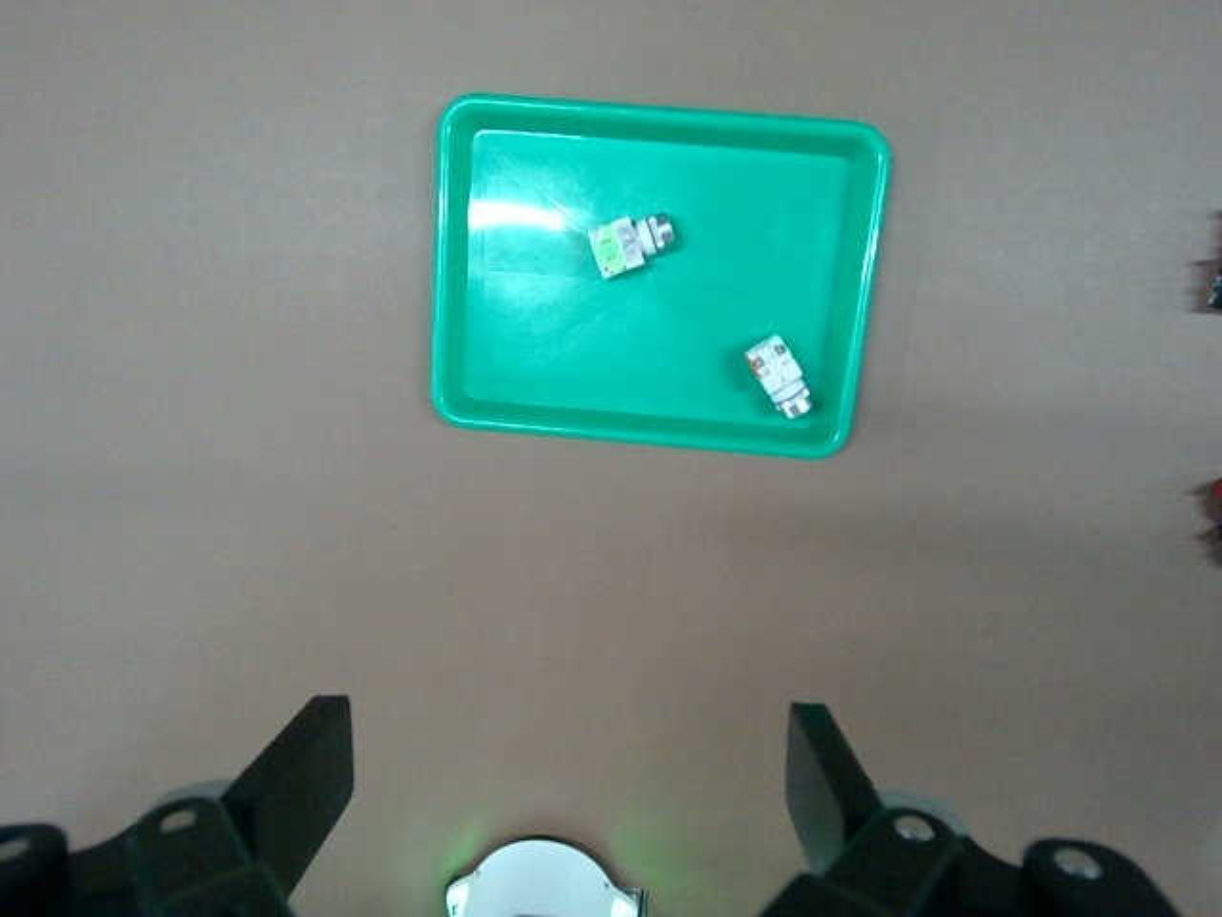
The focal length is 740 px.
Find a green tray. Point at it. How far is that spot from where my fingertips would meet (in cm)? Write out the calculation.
Where the fingertips would meet: at (570, 746), depth ≈ 16.4 cm
Green tray: at (554, 348), depth ≈ 61.0 cm
Ahead = object depth - fingertip depth = 61.0 - 16.4 = 44.6 cm
Right of the fingertips ≈ -4.1 cm
Down from the fingertips ≈ -15.9 cm
Distance = √(ahead² + right² + down²) = √(44.6² + (-4.1)² + (-15.9)²) = 47.5 cm
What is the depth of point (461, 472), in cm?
63.8
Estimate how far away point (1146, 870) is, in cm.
69.7
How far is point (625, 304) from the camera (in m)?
0.599
